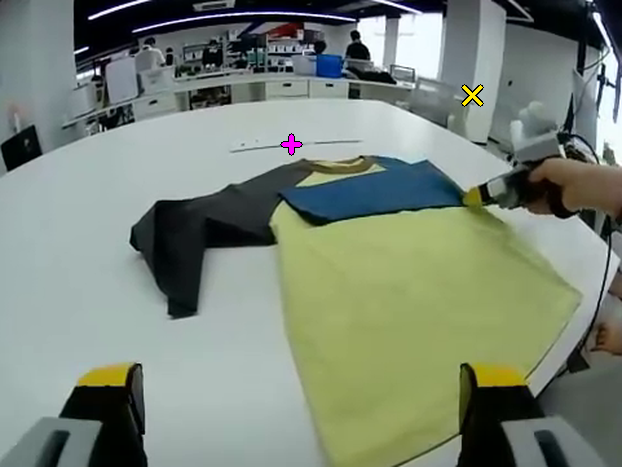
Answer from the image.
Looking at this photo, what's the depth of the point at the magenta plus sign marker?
Approximately 55.2 centimetres.
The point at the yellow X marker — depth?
Approximately 323.1 centimetres.
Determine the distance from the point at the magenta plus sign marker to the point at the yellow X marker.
Approximately 415.1 centimetres.
